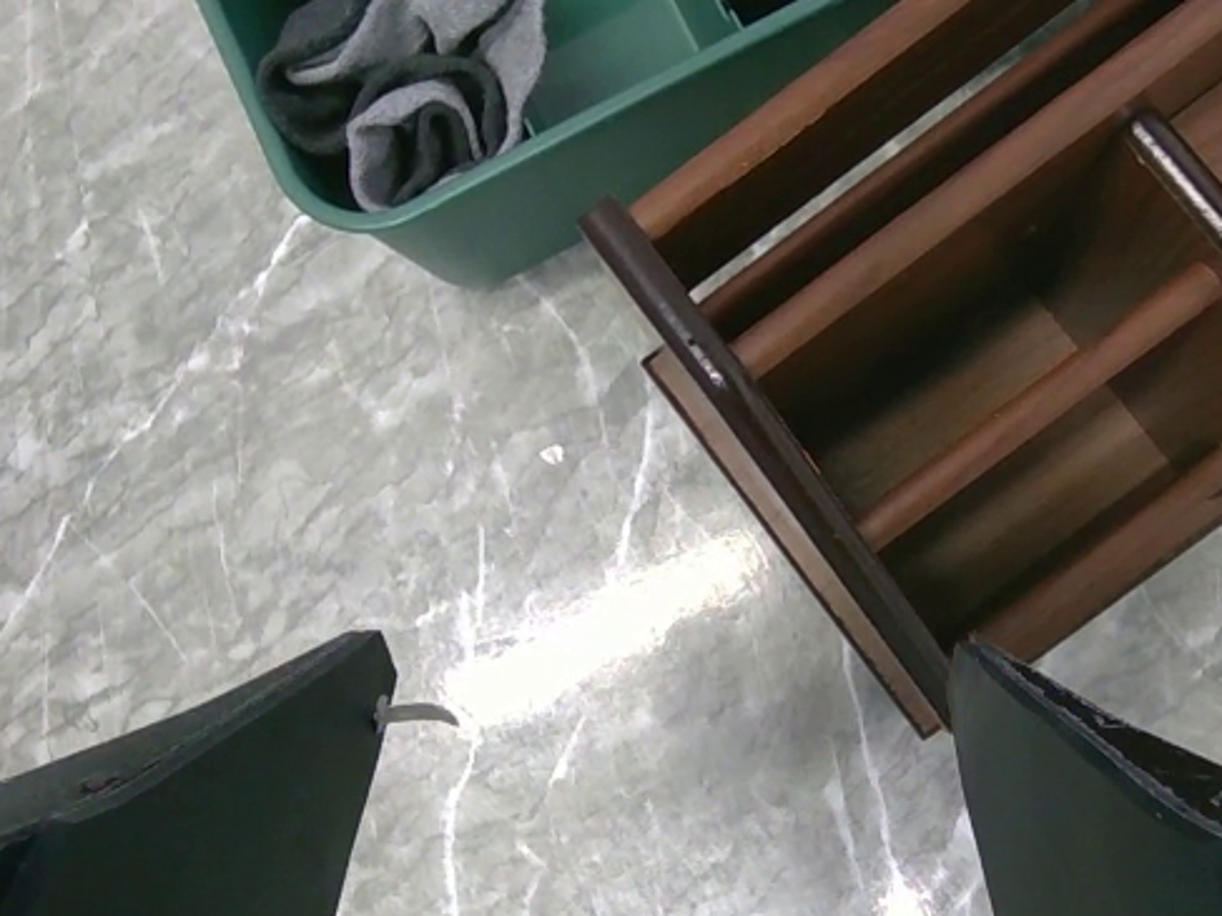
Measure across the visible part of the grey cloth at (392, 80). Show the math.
True size ≈ 7.5 cm
Edge pixels: (285, 135), (543, 5)
Size in pixels = sqrt((543 - 285)^2 + (135 - 5)^2) = 289 px
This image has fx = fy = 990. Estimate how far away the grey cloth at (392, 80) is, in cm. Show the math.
Depth = focal length * true size / size in pixels = 990 * 7.5 / 289 = 25.7 cm
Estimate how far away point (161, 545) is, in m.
0.339
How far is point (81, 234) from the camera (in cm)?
34.9
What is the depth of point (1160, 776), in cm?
9.1
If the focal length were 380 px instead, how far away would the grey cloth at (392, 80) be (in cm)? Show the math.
Depth = focal length * true size / size in pixels = 380 * 7.5 / 289 = 9.9 cm
